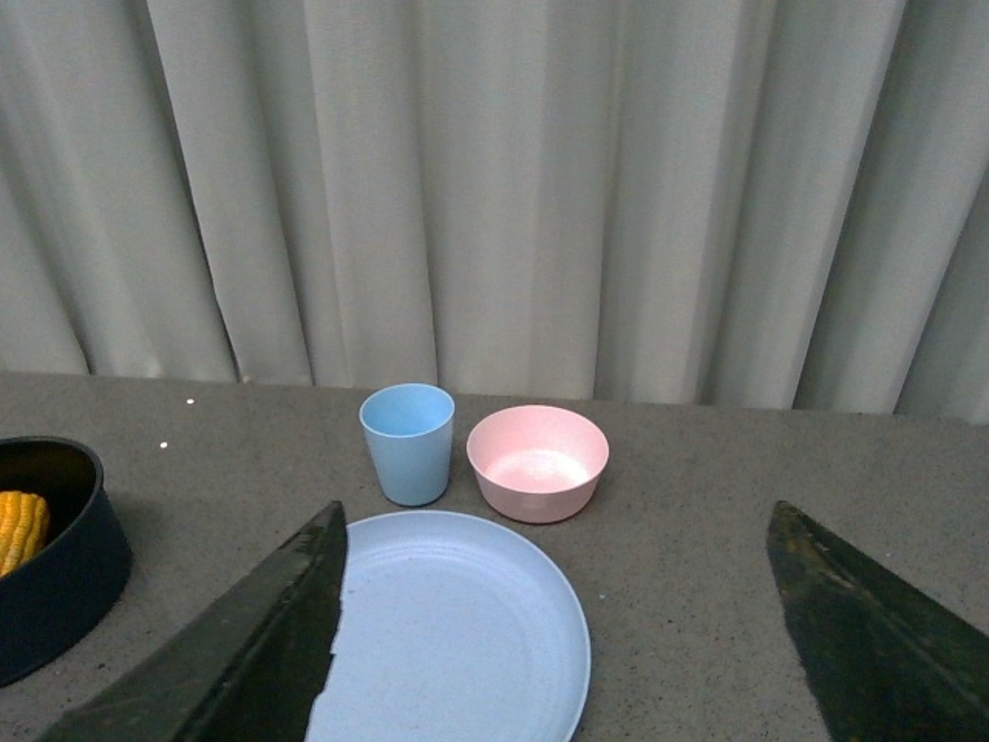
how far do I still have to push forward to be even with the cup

37.6cm

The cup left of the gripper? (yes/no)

yes

